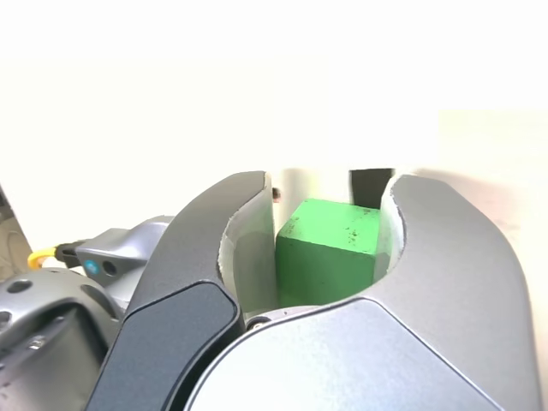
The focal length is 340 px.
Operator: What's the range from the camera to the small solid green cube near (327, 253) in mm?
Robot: 124 millimeters
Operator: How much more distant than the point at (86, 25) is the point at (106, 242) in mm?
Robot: 37 millimeters
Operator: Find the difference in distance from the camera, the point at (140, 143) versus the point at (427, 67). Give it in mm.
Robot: 68 millimeters
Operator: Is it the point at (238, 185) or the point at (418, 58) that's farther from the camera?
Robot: the point at (418, 58)
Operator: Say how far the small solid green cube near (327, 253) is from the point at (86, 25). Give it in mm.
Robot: 174 millimeters
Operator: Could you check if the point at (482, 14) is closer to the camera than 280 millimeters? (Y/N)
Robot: Y
